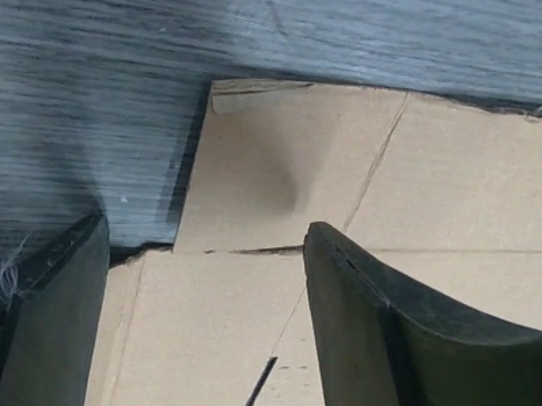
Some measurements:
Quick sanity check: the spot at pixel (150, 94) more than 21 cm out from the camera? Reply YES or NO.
NO
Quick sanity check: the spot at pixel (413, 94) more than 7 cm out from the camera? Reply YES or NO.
YES
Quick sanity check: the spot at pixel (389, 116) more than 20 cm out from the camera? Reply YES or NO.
NO
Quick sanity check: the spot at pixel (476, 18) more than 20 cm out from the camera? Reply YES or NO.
NO
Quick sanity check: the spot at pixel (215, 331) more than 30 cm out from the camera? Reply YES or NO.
NO
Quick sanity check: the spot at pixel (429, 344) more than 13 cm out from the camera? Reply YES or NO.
NO
